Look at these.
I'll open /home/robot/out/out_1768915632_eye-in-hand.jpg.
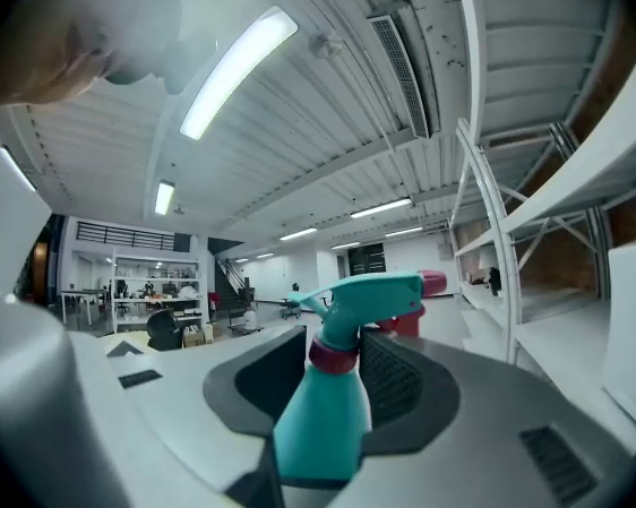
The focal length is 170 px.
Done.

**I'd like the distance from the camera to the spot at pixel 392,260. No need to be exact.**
Around 19 ft.

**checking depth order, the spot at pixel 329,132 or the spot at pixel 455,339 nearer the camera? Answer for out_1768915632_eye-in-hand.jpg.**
The spot at pixel 329,132.

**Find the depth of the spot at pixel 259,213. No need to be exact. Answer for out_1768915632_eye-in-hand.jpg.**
Around 11 ft.

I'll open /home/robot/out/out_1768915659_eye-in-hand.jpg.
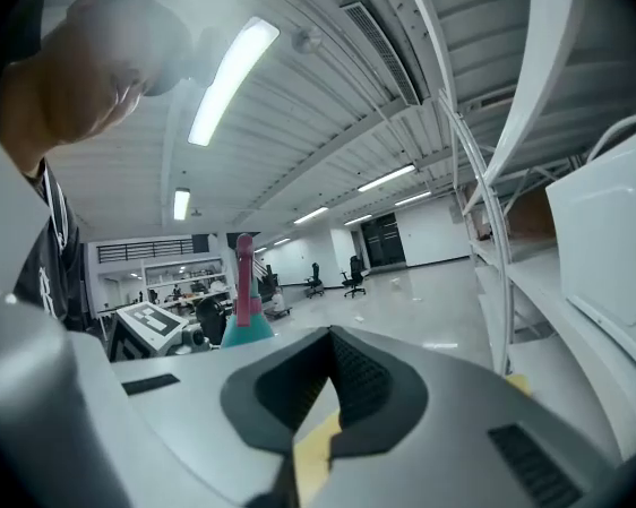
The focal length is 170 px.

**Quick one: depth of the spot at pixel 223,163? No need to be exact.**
Around 7 ft.

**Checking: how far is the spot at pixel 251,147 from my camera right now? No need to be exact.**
Around 7 ft.

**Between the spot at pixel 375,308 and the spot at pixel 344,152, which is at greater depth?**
The spot at pixel 375,308.

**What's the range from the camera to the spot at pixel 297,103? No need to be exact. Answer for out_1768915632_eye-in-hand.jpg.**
Around 4 ft.

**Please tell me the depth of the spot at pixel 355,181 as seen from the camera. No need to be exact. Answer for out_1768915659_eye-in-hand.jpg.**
Around 12 ft.

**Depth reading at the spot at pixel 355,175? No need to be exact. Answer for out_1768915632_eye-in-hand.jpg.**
Around 8 ft.

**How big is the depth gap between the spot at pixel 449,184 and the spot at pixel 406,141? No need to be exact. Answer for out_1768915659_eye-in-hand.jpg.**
Around 6 ft.

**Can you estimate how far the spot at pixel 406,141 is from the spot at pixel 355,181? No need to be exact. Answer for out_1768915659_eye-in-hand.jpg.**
Around 5 ft.

